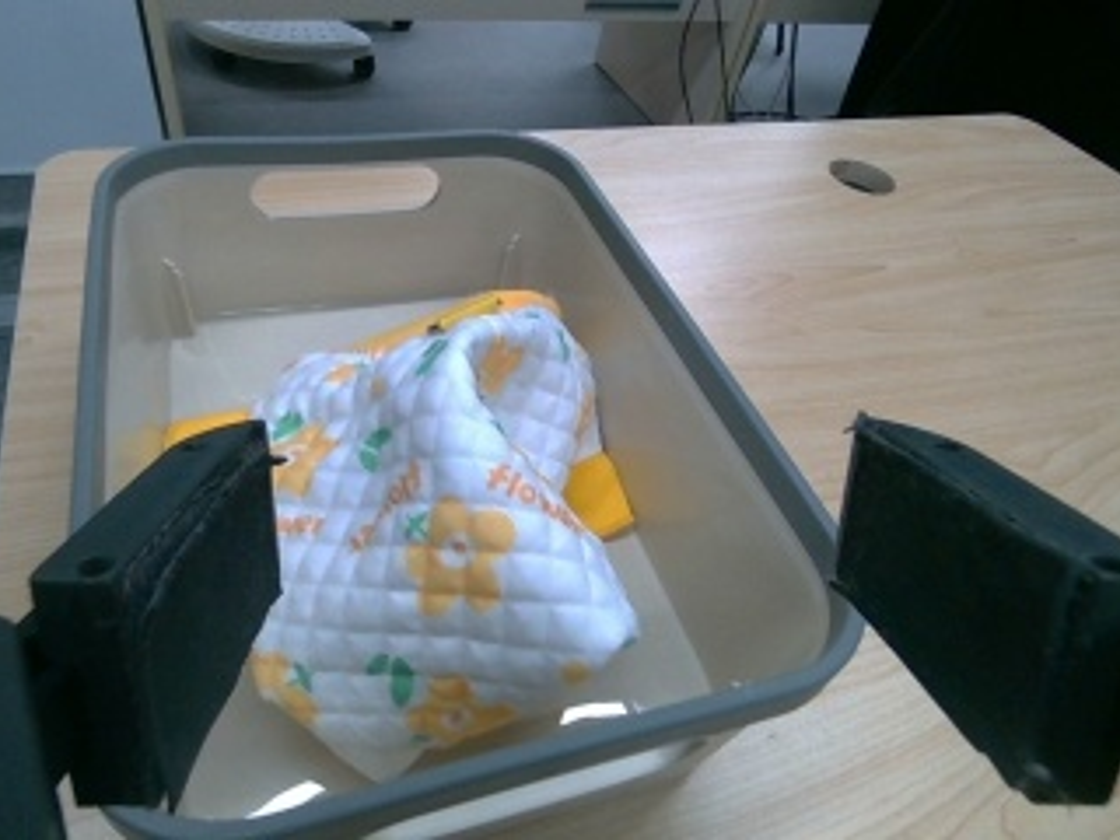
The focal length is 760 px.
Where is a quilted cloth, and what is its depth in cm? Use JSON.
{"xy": [449, 610], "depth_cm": 18.9}
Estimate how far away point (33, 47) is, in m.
1.192
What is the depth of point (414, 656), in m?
0.193
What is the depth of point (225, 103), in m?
1.591
